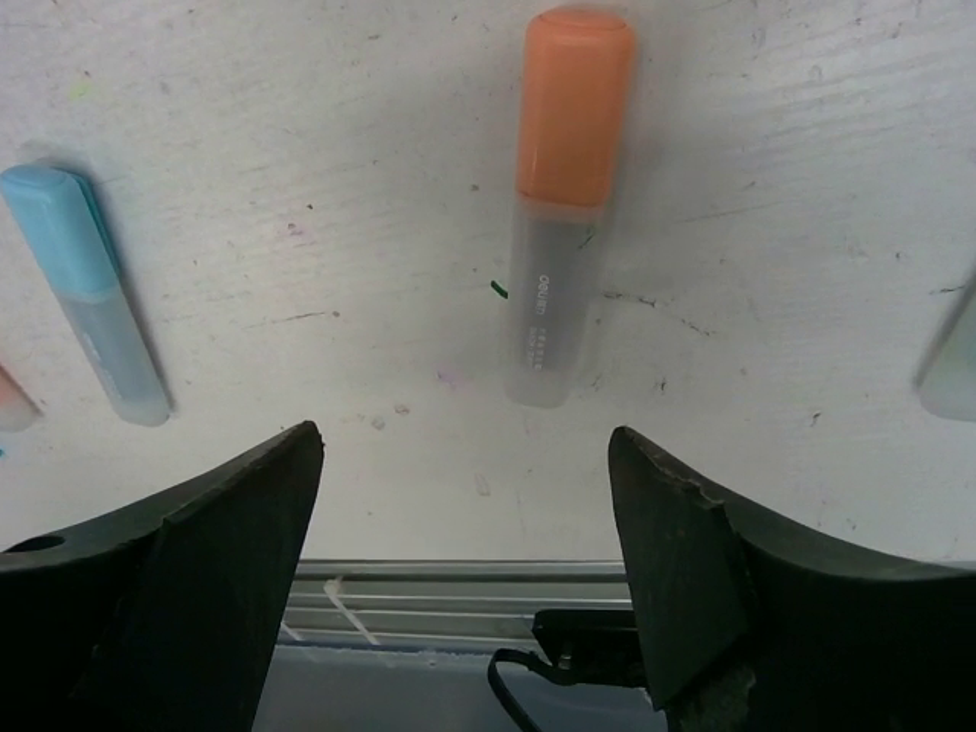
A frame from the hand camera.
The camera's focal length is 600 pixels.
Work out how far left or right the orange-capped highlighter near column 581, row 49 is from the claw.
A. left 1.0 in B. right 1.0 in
B
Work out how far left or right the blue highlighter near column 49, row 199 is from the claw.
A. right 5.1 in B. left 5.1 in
B
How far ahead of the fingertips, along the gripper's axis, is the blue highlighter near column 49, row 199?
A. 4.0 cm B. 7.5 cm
B
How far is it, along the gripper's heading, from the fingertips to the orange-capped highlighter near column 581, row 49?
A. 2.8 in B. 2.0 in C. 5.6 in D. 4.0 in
B
